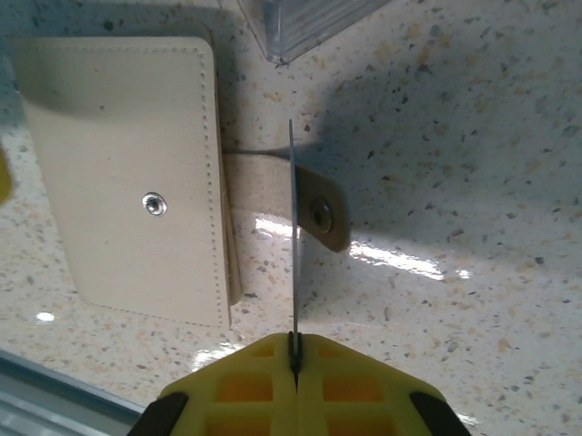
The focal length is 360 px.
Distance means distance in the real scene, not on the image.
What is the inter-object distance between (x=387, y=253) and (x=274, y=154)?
5.2cm

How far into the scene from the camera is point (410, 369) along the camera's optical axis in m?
0.140

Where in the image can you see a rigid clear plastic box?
(300,23)

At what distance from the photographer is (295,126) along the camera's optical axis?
116 mm

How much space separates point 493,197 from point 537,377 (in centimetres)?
7.1

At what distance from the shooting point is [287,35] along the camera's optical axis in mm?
106

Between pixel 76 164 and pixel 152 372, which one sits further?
pixel 152 372

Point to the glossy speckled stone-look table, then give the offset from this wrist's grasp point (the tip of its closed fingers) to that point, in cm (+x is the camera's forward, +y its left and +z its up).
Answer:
(473, 136), offset (1.0, -5.1, 5.9)

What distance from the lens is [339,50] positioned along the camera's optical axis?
10.4 cm

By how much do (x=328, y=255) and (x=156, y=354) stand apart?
110 mm

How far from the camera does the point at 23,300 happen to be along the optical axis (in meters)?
0.192

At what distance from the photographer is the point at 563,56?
0.296ft

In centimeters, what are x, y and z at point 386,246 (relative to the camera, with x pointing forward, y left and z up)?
(12.3, -3.3, -0.9)

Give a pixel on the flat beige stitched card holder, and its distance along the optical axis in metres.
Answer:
(127, 173), 0.120 metres

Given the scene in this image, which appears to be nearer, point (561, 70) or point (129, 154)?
point (561, 70)

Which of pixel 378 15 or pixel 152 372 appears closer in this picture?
pixel 378 15

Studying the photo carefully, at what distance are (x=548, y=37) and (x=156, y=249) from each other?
0.442 feet

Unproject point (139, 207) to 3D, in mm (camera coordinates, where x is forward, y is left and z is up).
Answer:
(125, 54, 5)

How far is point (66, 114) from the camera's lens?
0.117 metres

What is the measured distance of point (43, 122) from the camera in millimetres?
122
